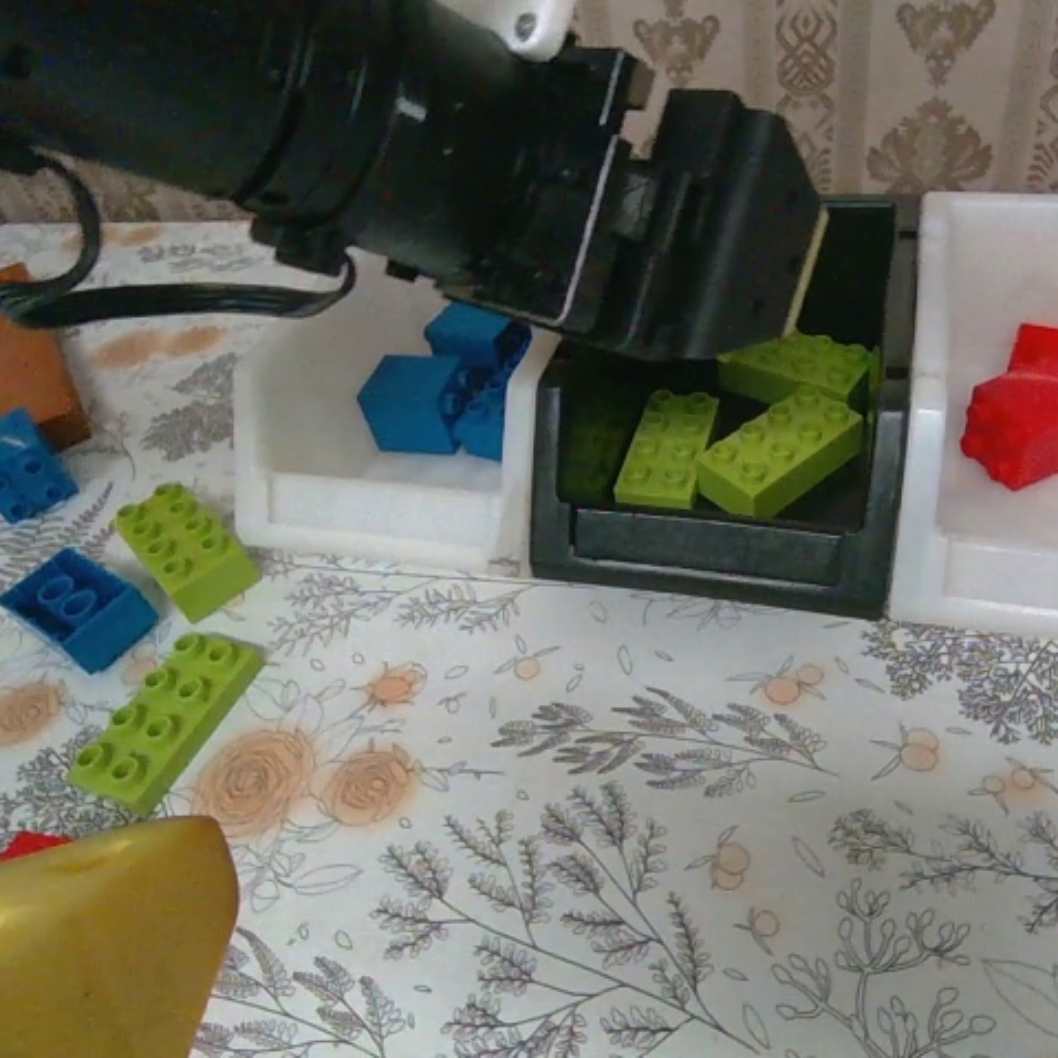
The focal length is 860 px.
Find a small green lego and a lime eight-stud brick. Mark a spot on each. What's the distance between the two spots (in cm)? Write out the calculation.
Small green lego: at (150, 739), depth ≈ 28.6 cm
Lime eight-stud brick: at (807, 435), depth ≈ 33.7 cm
Gap in the image plane ≈ 25.3 cm
Depth gap = 33.7 - 28.6 = 5.1 cm
Distance = √(gap in the image plane² + depth gap²) = √(25.3² + 5.1²) = 25.8 cm
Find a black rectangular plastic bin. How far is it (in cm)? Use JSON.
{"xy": [823, 556], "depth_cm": 27.4}
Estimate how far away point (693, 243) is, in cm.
20.7
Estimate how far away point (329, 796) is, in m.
0.279
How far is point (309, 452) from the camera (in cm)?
34.9
